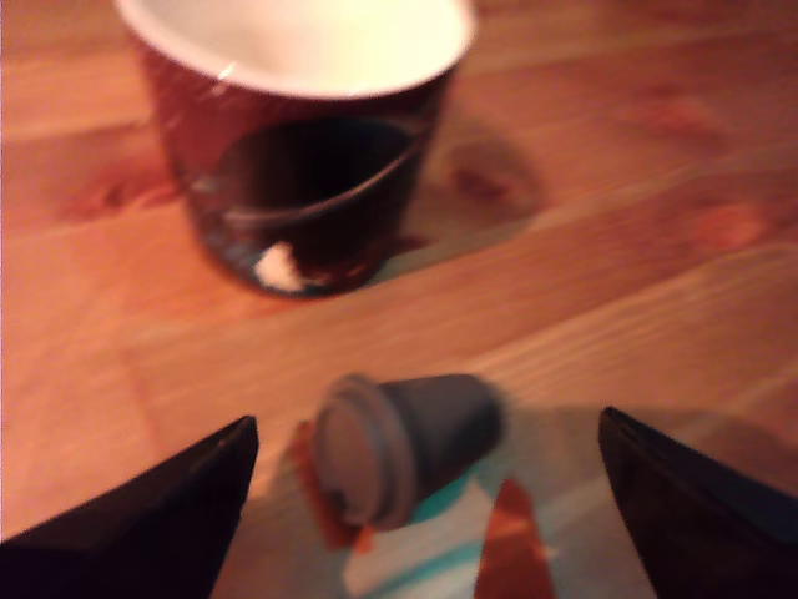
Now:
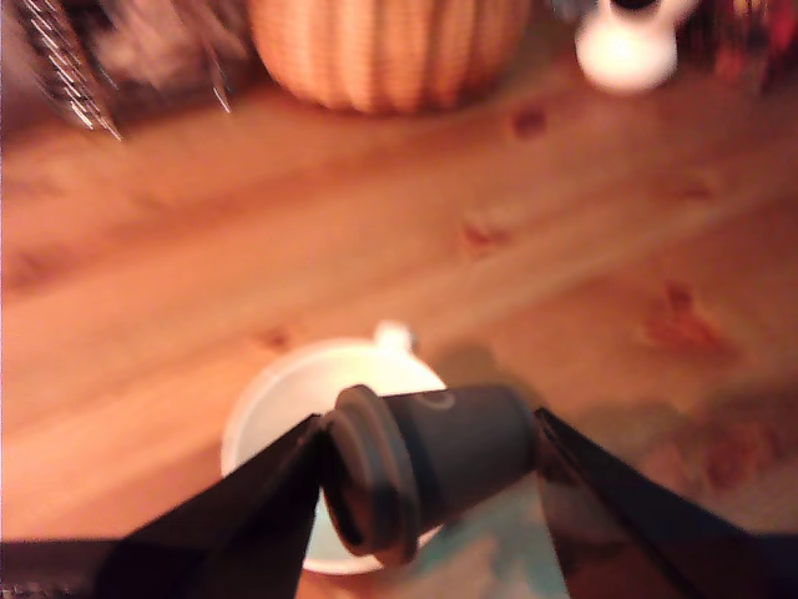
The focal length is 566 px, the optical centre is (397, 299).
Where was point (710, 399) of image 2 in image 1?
[696, 173]
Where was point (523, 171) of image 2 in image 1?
out of view
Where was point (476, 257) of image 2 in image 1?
hidden
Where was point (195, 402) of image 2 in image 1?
[78, 84]
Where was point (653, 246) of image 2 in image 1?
[636, 47]
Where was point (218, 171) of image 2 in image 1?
out of view
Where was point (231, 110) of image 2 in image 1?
out of view
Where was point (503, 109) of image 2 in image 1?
out of view
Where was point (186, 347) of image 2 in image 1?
[73, 34]
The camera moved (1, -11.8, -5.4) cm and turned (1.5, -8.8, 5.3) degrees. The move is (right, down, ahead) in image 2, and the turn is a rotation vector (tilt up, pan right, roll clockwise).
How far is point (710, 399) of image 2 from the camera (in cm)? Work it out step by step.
Same point in image 1: (696, 173)
Lens distortion: small
Corrected for the turn = (696, 173) rotated by (-1.5, 8.8, -5.3) degrees = (801, 143)
Shift in y = 143 - 399 = -256 px
Pixels from centre = 143 - 299 = -156 px
Depth = (focal length * move down - pixels from centre * move ahead) / shift = (566 * (-11.8) - (-156) * (-5.4)) / (-256) = (-6678.8 - 842.4) / (-256) = -7521.2 / (-256) = 29.4 cm
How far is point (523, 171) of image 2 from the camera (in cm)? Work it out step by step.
Same point in image 1: out of view, so can't triangulate
Depth ~ 41.0 cm
